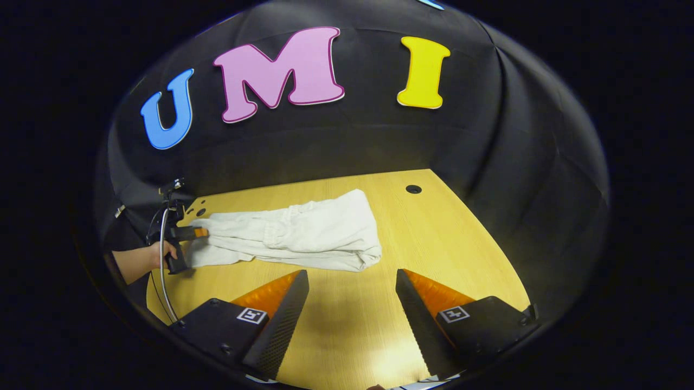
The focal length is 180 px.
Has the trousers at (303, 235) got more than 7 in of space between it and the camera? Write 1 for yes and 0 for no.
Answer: 1
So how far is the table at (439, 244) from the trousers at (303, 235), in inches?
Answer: 13.2
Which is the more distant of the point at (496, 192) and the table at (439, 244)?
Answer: point at (496, 192)
